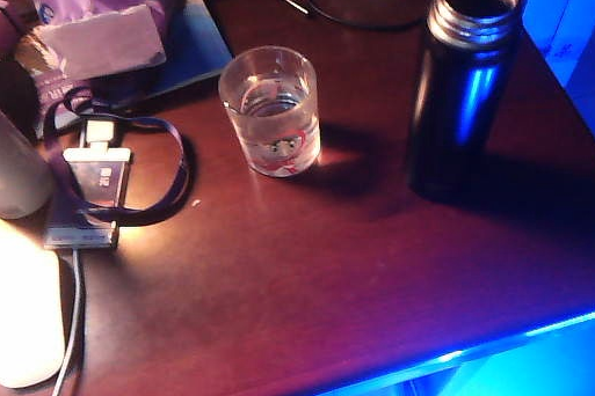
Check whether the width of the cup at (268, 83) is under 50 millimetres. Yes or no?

no

